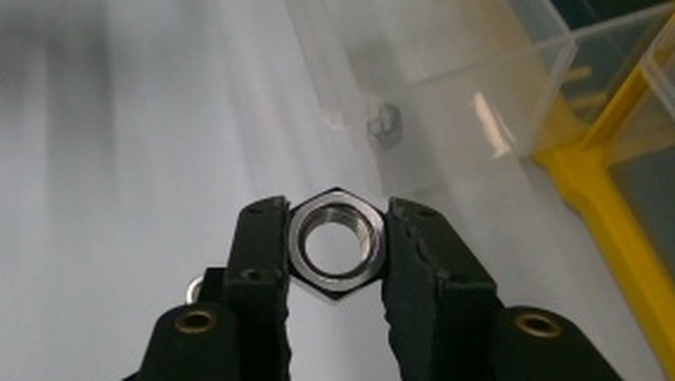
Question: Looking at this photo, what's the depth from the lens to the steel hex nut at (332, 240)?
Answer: 251 mm.

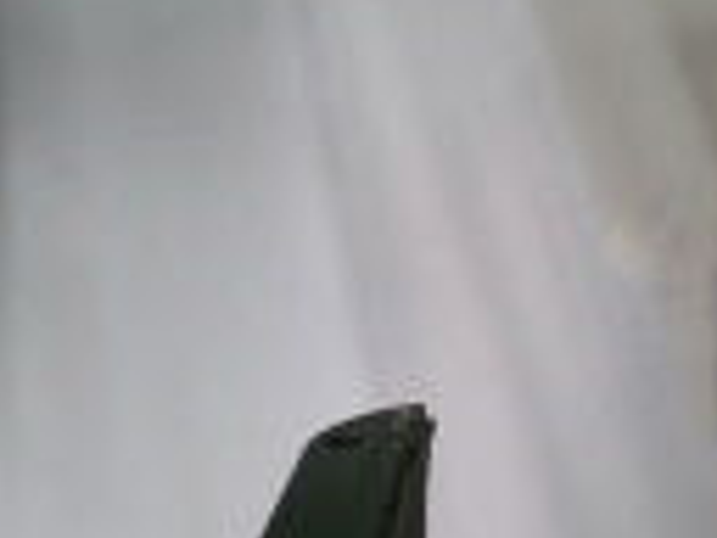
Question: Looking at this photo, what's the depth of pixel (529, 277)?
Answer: 249 mm.

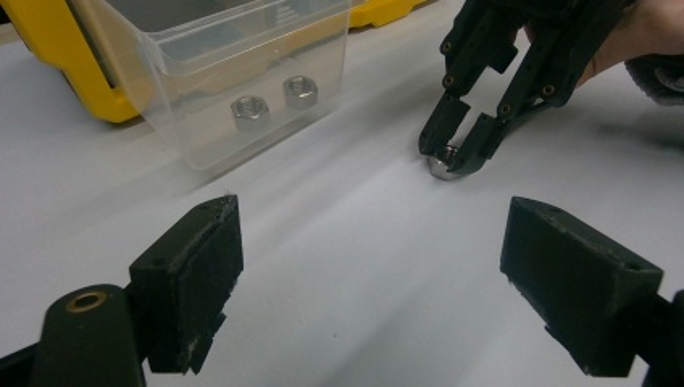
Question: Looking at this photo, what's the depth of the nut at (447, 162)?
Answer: 232 mm.

